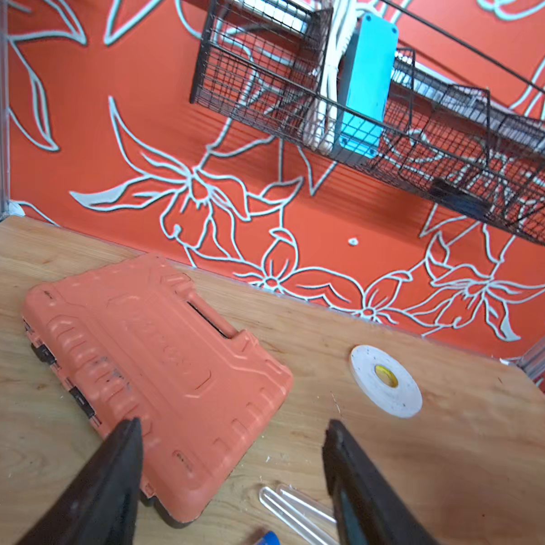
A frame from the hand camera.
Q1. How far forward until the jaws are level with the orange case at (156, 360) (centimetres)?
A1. 17.5 centimetres.

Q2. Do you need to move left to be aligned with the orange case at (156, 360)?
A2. Yes.

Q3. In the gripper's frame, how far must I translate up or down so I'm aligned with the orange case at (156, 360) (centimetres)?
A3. Down: 13.6 centimetres.

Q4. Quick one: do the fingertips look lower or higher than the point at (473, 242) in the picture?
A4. Lower.

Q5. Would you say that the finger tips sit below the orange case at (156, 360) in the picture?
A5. Yes.

